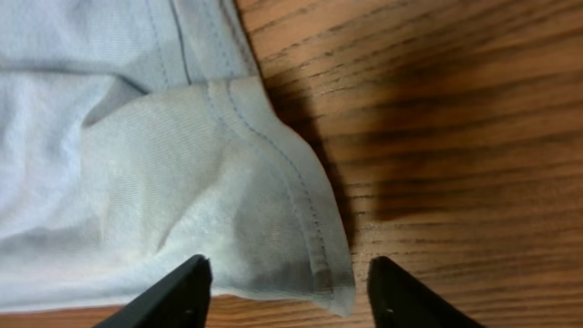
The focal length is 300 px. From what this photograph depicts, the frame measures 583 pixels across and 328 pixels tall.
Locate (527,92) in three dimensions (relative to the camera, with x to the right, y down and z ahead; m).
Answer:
(0.070, -0.020, 0.085)

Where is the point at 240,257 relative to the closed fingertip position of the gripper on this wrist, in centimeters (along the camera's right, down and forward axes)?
(-1.9, 0.3, 2.3)

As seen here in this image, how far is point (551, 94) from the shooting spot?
3.30 inches

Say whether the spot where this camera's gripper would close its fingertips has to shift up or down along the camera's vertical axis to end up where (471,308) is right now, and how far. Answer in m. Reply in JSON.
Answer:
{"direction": "down", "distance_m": 0.022}

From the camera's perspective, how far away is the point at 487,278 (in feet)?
0.353

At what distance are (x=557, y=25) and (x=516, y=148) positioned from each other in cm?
3.4

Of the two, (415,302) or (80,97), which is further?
(80,97)

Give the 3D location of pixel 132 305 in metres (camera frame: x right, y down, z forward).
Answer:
(-0.033, 0.030, 0.061)

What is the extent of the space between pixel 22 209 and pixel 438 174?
0.631 feet

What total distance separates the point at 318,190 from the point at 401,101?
1.58 inches

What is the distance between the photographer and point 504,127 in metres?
0.090

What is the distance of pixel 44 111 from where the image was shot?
0.120m

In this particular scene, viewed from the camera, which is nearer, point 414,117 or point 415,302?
point 415,302

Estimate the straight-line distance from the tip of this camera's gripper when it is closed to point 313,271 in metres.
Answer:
0.022

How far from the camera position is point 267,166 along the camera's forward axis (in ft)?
0.339

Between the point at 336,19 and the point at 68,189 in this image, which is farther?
the point at 68,189

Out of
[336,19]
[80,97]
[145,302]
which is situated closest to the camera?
[145,302]

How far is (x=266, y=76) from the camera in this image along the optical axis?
10.3 cm

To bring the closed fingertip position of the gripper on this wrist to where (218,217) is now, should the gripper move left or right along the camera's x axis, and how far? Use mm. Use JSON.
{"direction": "left", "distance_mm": 27}

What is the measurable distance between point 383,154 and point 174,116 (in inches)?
2.94

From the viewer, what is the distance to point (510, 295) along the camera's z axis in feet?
0.353

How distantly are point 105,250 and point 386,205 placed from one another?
0.424 ft

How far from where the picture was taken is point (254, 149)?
0.336 feet

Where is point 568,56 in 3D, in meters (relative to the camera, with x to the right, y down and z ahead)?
(0.076, -0.029, 0.080)

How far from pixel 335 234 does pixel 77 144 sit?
11.2 centimetres

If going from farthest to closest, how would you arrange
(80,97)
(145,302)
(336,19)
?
(80,97), (336,19), (145,302)

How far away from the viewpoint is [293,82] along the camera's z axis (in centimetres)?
10.1
